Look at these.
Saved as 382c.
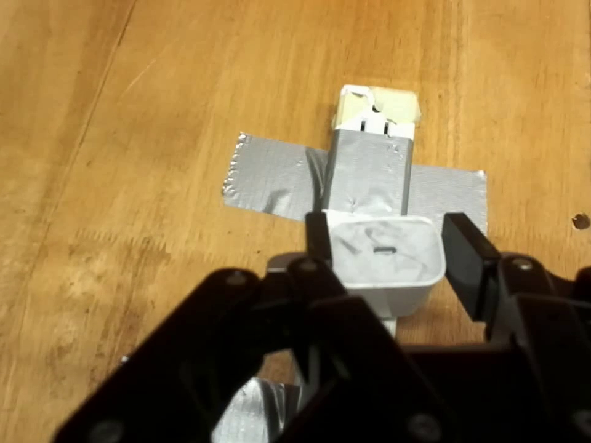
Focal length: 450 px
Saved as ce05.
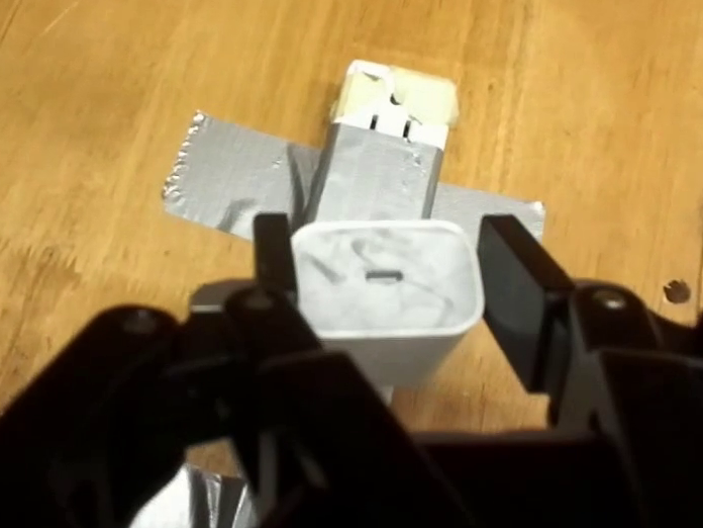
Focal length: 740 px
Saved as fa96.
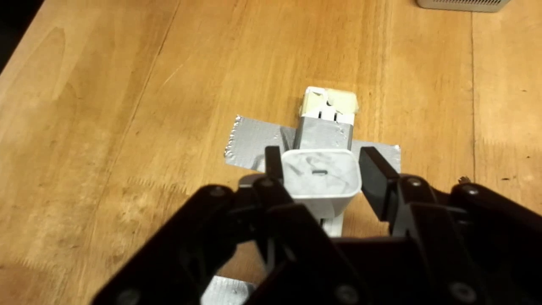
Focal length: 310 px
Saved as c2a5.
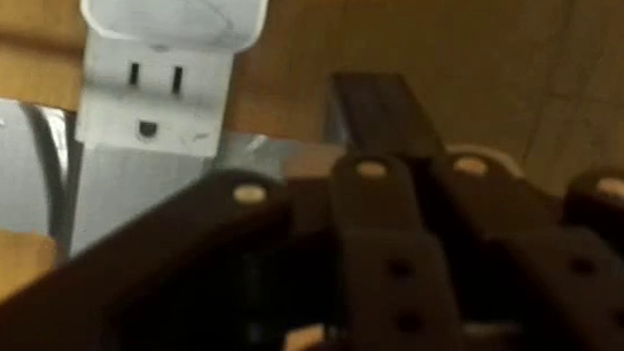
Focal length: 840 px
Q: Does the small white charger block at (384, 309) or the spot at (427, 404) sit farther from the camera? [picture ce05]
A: The spot at (427, 404) is deeper.
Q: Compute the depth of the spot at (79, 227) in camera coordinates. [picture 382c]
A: Roughly 0.266 meters from the viewpoint.
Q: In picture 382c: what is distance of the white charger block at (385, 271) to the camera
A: Somewhere near 0.157 meters.
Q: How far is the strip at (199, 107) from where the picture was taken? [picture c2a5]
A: Looks like 0.247 meters.
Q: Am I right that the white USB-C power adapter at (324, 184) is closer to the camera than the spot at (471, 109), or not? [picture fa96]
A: yes
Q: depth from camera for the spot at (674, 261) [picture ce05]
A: I'd estimate 0.307 meters.
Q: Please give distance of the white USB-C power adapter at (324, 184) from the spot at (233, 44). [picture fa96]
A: They're about 0.216 meters apart.
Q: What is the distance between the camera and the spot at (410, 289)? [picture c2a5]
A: It's 0.098 meters away.
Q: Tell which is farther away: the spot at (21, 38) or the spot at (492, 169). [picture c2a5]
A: The spot at (21, 38) is the more distant one.
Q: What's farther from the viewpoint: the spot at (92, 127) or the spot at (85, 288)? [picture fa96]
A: I'd go with the spot at (92, 127).
